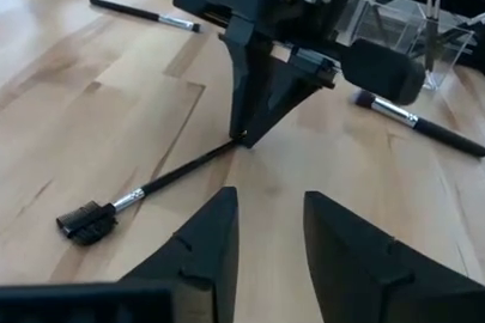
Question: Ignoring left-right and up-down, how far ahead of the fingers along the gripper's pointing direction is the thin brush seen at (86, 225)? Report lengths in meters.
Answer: The thin brush seen at (86, 225): 0.078 m.

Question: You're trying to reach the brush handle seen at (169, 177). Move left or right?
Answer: Left, judging by the image.

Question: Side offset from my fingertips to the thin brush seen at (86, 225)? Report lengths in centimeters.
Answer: Looks like 9.1 cm left.

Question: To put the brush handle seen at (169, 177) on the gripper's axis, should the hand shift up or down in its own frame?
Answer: Move down.

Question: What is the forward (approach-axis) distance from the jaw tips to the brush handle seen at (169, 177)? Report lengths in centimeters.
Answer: 12.8 cm more.

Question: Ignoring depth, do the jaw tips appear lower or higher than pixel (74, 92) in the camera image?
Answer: The jaw tips are lower in the camera image.

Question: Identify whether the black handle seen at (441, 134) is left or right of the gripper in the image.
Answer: Pretty sure it's right.

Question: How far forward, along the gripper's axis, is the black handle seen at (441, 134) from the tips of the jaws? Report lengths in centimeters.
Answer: Something like 26.8 cm.

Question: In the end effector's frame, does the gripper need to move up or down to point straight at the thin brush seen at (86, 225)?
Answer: Move the gripper down.

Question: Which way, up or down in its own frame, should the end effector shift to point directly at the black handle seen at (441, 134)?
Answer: Move down.

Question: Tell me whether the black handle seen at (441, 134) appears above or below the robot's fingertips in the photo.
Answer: In the photo, the black handle seen at (441, 134) is above the robot's fingertips.

